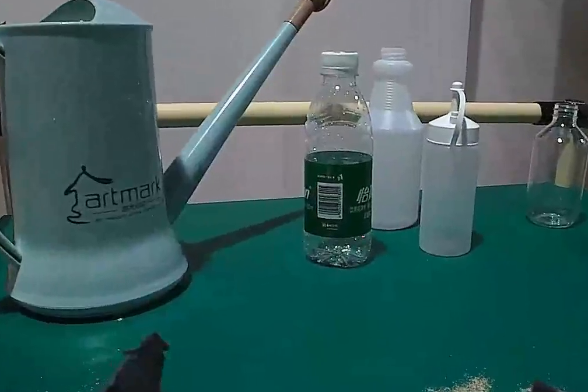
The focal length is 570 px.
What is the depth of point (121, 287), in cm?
40.7
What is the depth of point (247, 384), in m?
0.338
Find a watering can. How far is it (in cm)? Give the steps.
Pixel: (94, 247)
Edges: (122, 6), (169, 289)
Size in pixels = sqrt((169 - 122)**2 + (289 - 6)**2) = 287 px
Actual size ~ 20.8 cm
Depth = focal length * actual size / size in pixels = 570 * 20.8 / 287 = 41.3 cm
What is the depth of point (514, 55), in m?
1.918
